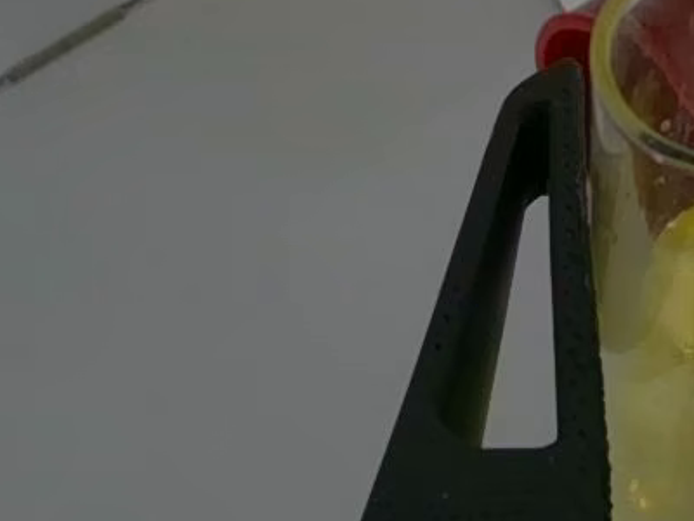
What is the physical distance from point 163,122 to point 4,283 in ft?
0.262

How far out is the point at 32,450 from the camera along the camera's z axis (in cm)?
45.6

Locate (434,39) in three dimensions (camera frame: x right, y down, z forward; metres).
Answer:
(0.037, -0.091, 0.459)

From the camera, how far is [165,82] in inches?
17.11

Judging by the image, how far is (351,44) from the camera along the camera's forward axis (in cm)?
44.9

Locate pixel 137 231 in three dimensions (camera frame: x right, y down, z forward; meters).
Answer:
(-0.075, -0.012, 0.446)

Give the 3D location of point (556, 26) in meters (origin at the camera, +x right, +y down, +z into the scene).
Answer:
(0.048, -0.053, 0.251)

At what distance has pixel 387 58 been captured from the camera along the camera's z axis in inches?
17.92

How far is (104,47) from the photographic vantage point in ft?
1.397

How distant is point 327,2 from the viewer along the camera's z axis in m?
0.442

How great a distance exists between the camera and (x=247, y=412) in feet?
1.563

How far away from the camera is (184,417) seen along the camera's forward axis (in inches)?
18.51

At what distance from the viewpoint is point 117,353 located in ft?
1.497
